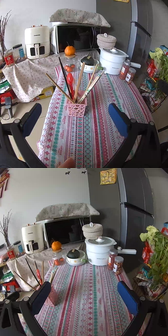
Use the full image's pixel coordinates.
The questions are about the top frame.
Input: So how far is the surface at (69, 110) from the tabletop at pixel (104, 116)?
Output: 16.6 cm
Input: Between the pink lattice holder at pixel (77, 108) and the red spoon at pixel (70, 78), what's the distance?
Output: 11.7 cm
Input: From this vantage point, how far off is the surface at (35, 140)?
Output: 44.6 cm
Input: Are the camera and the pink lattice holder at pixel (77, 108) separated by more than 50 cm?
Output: nope
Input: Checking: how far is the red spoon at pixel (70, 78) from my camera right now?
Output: 29.5 cm
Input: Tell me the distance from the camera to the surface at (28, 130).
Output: 5.8 cm
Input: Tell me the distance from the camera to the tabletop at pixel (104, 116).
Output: 34.9 cm
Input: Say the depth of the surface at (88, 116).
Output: 34.6 cm
